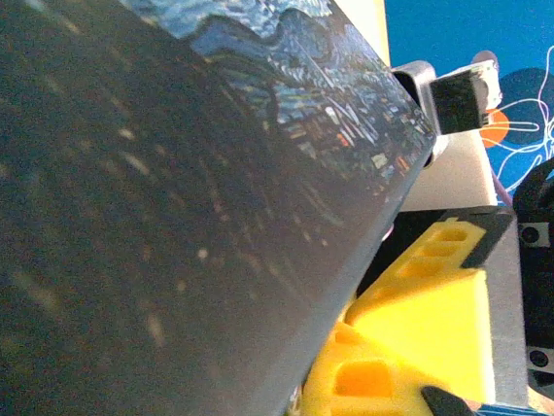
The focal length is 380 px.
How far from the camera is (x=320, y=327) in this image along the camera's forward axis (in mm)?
58

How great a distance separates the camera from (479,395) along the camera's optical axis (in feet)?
0.309

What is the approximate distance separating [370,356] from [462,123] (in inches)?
4.50

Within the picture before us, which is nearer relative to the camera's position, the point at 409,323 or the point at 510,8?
the point at 409,323

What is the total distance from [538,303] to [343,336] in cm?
10.6

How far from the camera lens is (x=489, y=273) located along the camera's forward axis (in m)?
0.100

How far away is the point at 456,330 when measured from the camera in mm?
93

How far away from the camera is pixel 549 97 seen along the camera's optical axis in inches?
21.48

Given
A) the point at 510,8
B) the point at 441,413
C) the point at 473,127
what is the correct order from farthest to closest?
the point at 510,8, the point at 473,127, the point at 441,413

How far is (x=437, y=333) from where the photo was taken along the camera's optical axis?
0.306 ft

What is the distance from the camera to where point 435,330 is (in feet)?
0.306

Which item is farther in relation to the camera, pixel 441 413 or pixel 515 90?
pixel 515 90

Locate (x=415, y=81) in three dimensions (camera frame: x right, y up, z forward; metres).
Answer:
(0.053, 0.048, 0.143)

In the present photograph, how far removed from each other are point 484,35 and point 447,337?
600mm

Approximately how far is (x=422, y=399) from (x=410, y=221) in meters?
0.112

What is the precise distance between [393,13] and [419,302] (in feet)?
1.964

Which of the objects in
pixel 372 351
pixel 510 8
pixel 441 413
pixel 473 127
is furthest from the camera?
pixel 510 8

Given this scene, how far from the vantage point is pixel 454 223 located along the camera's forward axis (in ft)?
0.443

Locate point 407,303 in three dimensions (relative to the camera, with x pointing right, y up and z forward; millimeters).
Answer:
(32, -23, 93)

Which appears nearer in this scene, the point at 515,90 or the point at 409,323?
the point at 409,323

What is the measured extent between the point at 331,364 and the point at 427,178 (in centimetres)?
11.9

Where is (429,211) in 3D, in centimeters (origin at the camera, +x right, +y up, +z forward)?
(6.5, -0.1, 16.2)

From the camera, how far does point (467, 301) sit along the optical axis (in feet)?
0.303
